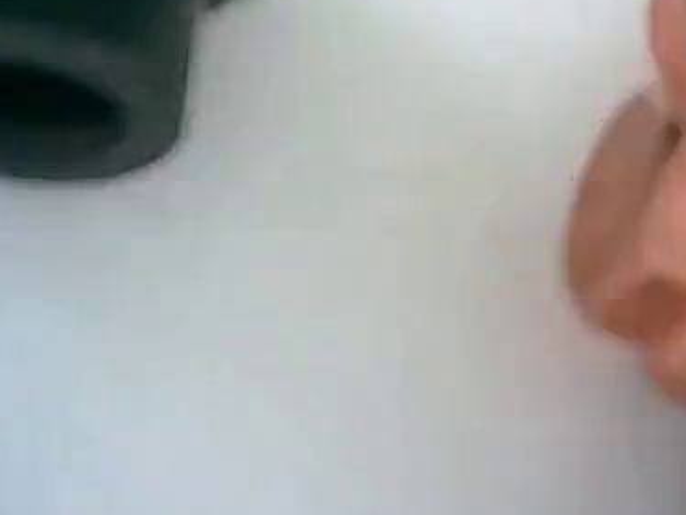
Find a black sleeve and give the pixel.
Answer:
(21, 72)

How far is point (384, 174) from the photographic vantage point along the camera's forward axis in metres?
0.135

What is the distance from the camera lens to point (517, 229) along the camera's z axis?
0.440 feet

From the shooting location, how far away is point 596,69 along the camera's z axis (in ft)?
0.409

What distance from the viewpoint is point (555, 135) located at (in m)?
0.128
